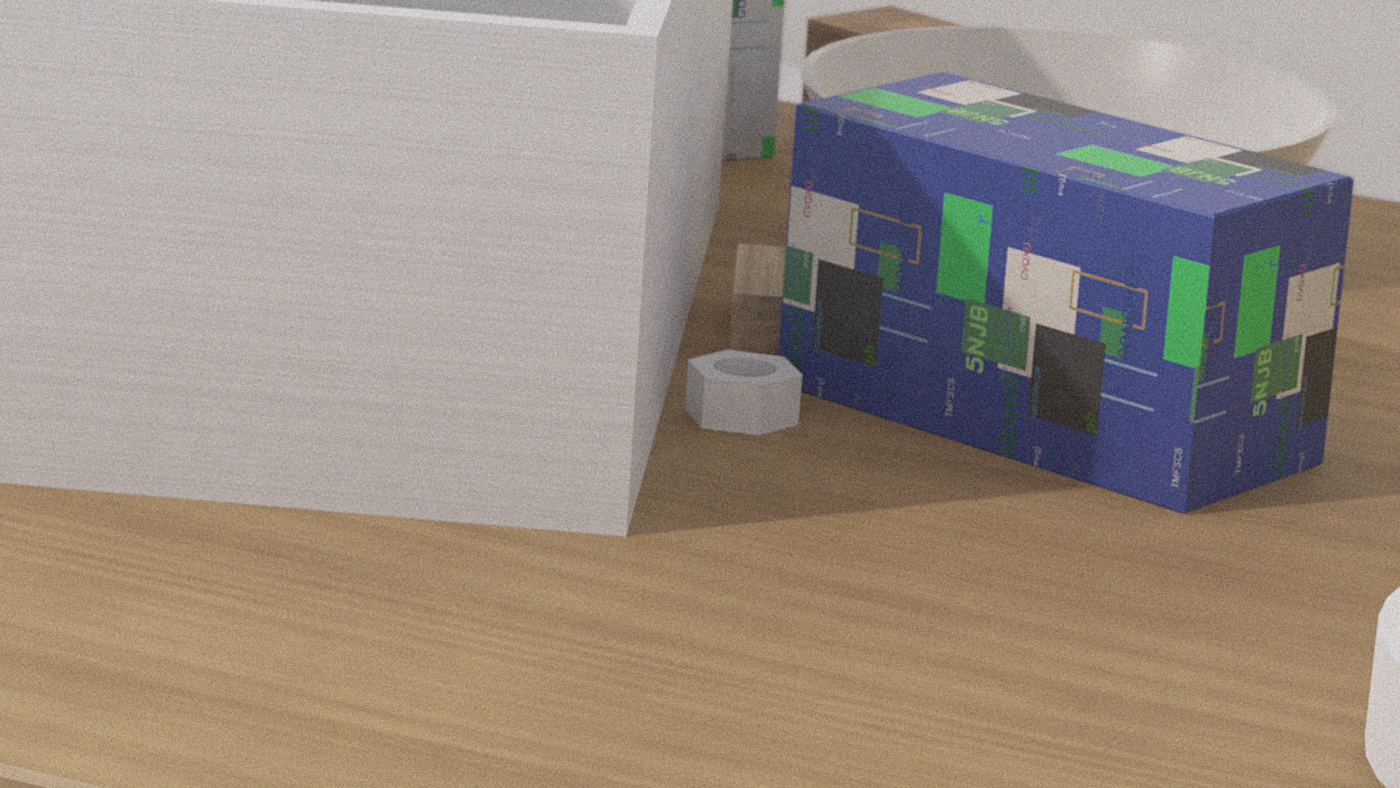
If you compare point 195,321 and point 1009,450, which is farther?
point 1009,450

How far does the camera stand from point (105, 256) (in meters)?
1.063

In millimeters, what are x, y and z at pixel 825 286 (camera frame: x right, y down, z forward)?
(32, -28, 1176)

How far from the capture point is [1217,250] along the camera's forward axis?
1096 millimetres

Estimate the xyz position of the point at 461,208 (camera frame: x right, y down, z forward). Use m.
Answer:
(-0.055, -0.043, 1.054)

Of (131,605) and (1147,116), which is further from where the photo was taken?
(1147,116)

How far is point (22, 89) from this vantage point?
41.46 inches

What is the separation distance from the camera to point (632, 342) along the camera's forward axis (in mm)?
1060

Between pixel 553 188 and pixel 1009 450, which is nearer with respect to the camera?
pixel 553 188

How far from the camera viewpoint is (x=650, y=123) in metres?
1.044

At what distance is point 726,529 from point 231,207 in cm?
13.9

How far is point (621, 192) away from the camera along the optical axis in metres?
1.049

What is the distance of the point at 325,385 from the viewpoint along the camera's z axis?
106.9cm

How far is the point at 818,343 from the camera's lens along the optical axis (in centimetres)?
118.2

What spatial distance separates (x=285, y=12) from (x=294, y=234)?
52 millimetres

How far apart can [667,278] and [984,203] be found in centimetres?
8.1

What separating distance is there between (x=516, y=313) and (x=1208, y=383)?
173mm

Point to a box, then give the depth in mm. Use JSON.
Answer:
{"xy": [1065, 286], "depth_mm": 1125}
